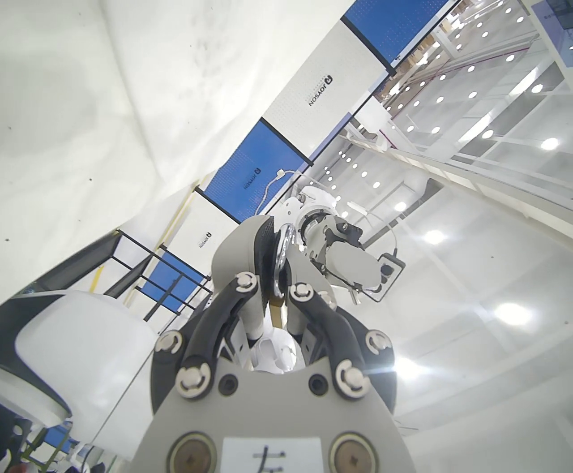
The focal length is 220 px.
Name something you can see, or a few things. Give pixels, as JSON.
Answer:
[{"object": "silver shackle", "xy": [283, 256]}]

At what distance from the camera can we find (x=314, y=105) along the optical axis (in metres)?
2.797

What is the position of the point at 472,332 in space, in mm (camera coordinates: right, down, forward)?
(6594, 3201, 6836)

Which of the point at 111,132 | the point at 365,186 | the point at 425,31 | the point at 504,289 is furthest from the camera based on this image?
the point at 365,186

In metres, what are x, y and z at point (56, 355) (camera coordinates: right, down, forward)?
(-0.375, 0.199, 0.328)

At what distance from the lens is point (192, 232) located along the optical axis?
4.305 m

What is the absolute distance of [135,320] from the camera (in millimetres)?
474

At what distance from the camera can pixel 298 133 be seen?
3.002 meters

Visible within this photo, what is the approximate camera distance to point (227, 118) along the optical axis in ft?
1.167

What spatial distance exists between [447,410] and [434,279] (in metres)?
4.529

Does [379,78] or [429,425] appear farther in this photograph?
[429,425]

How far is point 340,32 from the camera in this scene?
237.6 centimetres

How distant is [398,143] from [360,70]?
8564mm

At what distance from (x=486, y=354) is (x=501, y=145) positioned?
7442mm

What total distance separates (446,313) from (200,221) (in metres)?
8.844

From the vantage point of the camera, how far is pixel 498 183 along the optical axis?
21.546 feet

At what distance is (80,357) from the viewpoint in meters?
0.347

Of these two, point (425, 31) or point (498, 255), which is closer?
point (425, 31)
